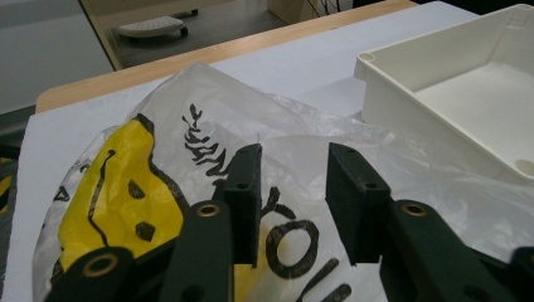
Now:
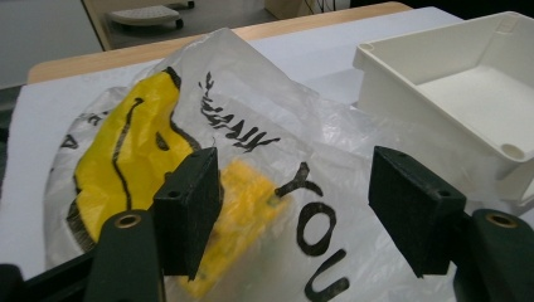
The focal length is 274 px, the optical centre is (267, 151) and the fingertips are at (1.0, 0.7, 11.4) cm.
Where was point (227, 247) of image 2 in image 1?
out of view
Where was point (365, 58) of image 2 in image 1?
[366, 68]
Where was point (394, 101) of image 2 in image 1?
[397, 112]
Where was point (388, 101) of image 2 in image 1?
[391, 112]
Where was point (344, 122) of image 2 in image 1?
[347, 135]
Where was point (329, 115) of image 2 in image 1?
[329, 131]
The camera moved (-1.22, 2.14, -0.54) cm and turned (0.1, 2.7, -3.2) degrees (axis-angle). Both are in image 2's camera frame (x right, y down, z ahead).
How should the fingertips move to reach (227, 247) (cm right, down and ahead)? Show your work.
In image 1: out of view, so can't triangulate
Depth by eye ≈ 11.7 cm
Right of the camera = (x - centre x) * depth / focal length = (227 - 267) * 11.7 / 274 = -1.7 cm
Down from the camera = (y - centre y) * depth / focal length = (247 - 151) * 11.7 / 274 = 4.1 cm
Offset = (right, down, depth) - fingertips = (-1.7, 4.1, 11.7) - (1.0, 0.7, 11.4) = (-2.7, 3.4, 0.3) cm
Would the fingertips close on that exact spot? no
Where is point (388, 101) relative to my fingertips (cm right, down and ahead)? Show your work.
In image 1: (391, 112)
Lens distortion: small
Corrected for the turn = (391, 112) rotated by (-0.1, -2.7, 3.2) degrees = (378, 120)
Parallax in y = 120 - 101 = 19 px
Pixels from centre = 120 - 151 = -31 px
Depth = (focal length * move down - pixels from centre * move ahead) / parallax = (274 * 2.14 - (-31) * (-0.54)) / 19 = (586.36 - 16.74) / 19 = 569.62 / 19 = 30.0 cm
Right of the camera = (x - centre x) * depth / focal length = (388 - 267) * 30.0 / 274 = 13.2 cm
Down from the camera = (y - centre y) * depth / focal length = (101 - 151) * 30.0 / 274 = -5.5 cm
Offset = (right, down, depth) - fingertips = (13.2, -5.5, 30.0) - (1.0, 0.7, 11.4) = (12.2, -6.2, 18.6) cm
Would the fingertips close on that exact spot? no
